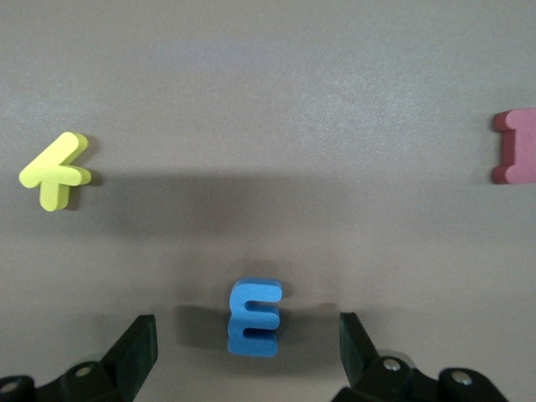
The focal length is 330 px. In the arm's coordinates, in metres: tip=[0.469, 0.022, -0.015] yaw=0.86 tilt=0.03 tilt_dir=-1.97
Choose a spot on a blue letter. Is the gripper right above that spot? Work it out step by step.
Blue letter: pixel (254, 318)
Spot straight below the gripper: (248, 320)
Error right in the picture ≈ 0.004 m
Error up in the picture ≈ 0.007 m
Picture right, in the arm's axes = (cos(yaw), sin(yaw)) = (cos(0.86), sin(0.86)) = (0.652, 0.758)
Picture up, in the arm's axes = (-sin(yaw), cos(yaw)) = (-0.758, 0.652)
Move = error right × picture right + error up × picture up = 0.004 × (0.652, 0.758) + 0.007 × (-0.758, 0.652) = (-0.003, 0.008) m
New position = tip + move = (0.469, 0.022) + (-0.003, 0.008) = (0.466, 0.030) m
Length of the move = √((-0.003)² + 0.008²) = 0.009 m
Lined up (within 0.02 m)? 0.009 < 0.02, so yes
